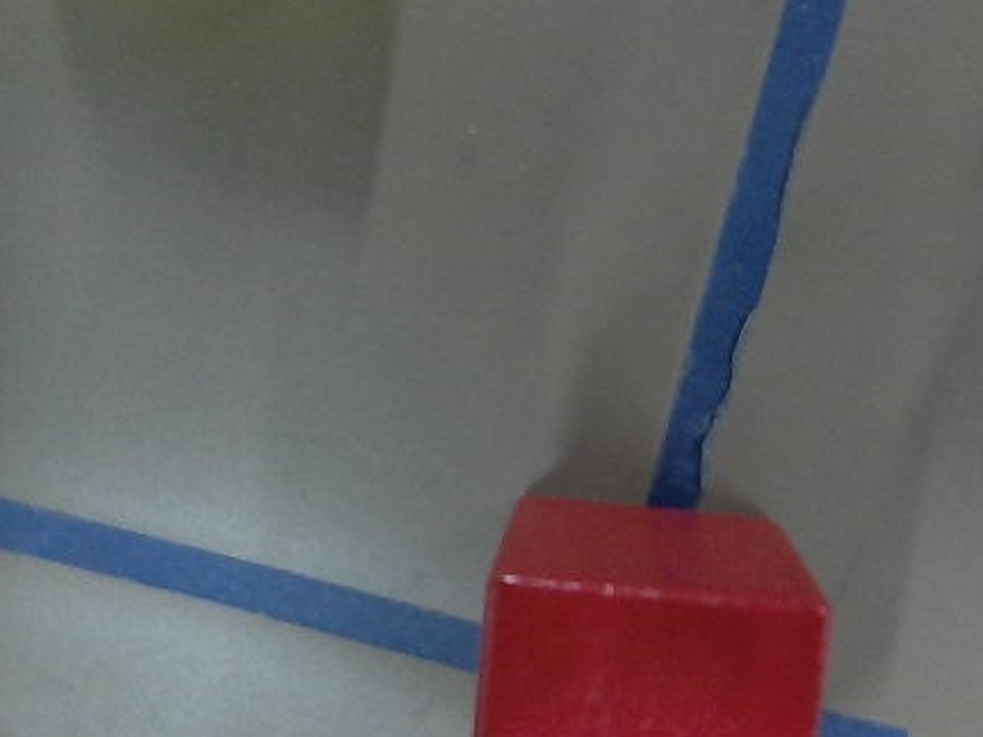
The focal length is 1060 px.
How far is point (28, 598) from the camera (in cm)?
20.7
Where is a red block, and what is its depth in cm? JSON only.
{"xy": [655, 637], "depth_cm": 15.0}
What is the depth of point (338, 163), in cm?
19.0
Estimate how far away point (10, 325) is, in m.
0.199
